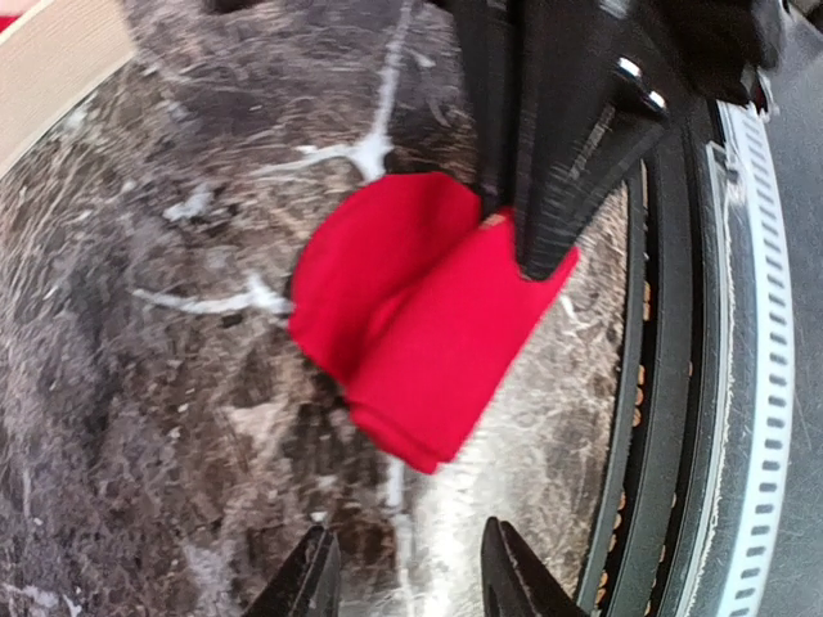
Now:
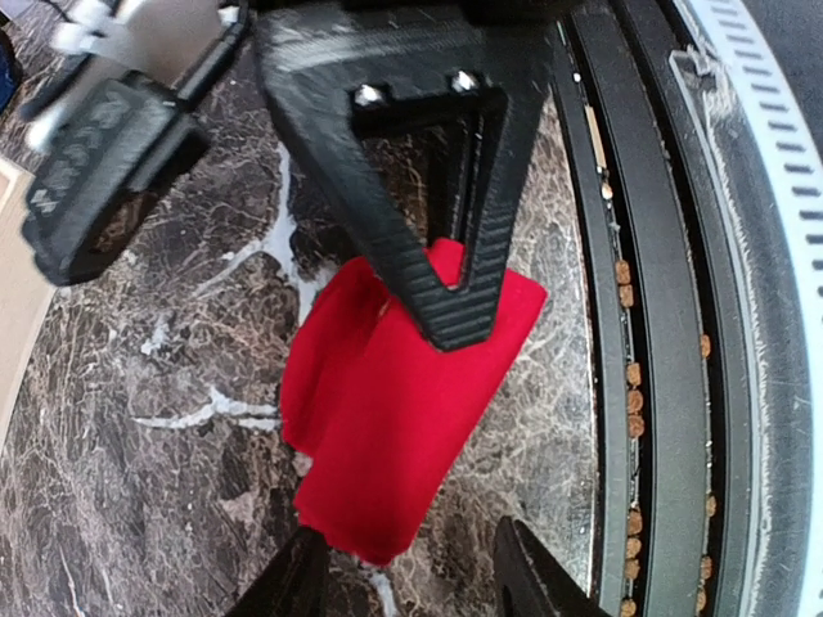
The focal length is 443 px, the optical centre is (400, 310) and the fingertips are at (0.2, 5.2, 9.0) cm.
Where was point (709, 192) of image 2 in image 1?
[714, 255]
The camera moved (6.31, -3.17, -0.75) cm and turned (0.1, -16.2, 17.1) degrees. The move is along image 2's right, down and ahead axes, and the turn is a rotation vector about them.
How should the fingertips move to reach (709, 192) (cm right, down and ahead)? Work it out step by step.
Match in image 1: (714, 255)
Lens distortion: too large to triangulate
Depth by eye ≈ 13.7 cm
Right of the camera ≈ 11.8 cm
Down from the camera ≈ -4.5 cm
From the fingertips = (right, down, depth) - fingertips = (11.8, -4.5, 13.7) - (0.2, 5.2, 9.0) = (11.6, -9.7, 4.7) cm
Between the fingers? no
